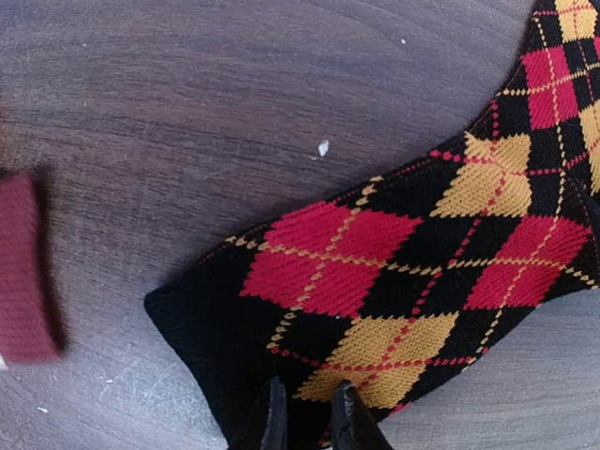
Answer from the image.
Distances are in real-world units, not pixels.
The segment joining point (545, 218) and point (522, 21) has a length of 99 millimeters.
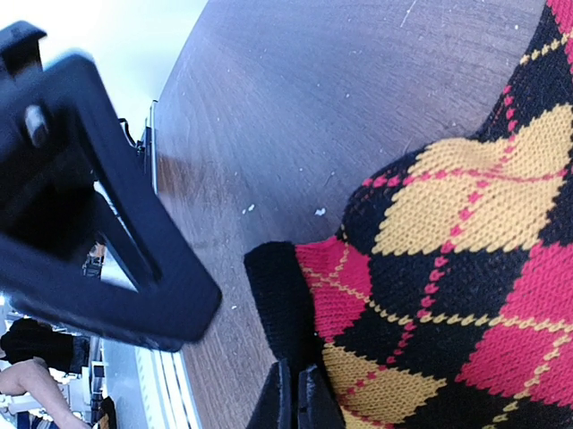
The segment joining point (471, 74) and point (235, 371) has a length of 159 millimeters.
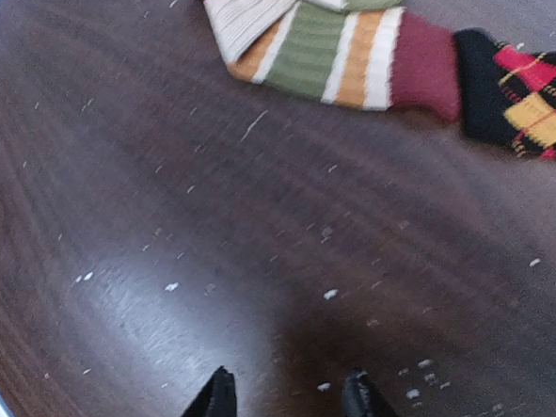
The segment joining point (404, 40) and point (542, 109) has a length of 96 millimeters.
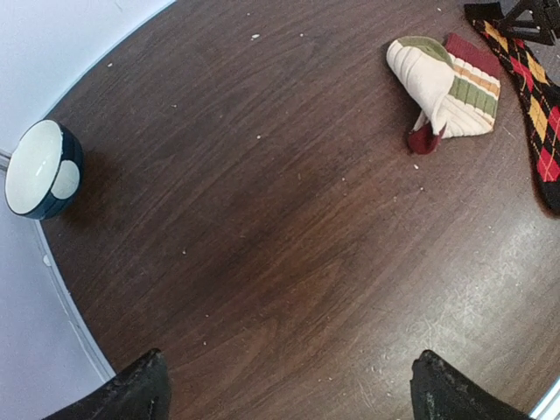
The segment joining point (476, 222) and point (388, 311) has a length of 119 millimeters.
